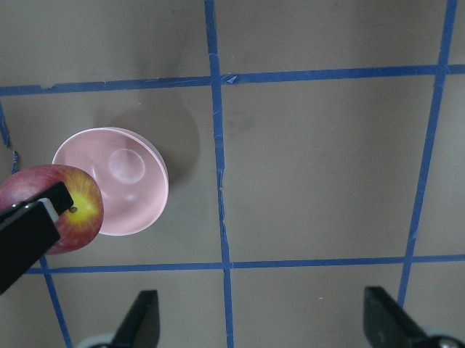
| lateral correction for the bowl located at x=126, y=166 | 0.139 m to the left. |
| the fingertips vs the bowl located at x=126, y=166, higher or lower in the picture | Lower. |
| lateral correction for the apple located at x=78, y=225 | 0.139 m to the left. |
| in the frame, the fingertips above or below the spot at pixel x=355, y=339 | Above. |
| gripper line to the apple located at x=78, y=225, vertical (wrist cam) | 0.006 m up. |
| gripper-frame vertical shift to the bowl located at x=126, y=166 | 0.043 m up. |
